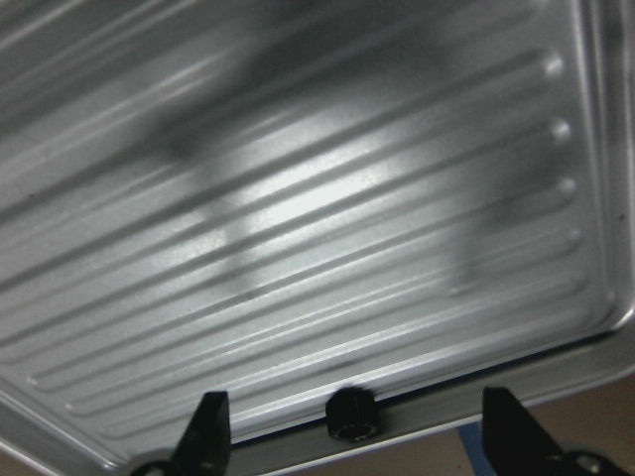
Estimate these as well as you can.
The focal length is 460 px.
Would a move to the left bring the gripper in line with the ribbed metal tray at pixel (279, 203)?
yes
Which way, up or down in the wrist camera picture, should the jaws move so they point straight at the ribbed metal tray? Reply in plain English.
The gripper should go up.
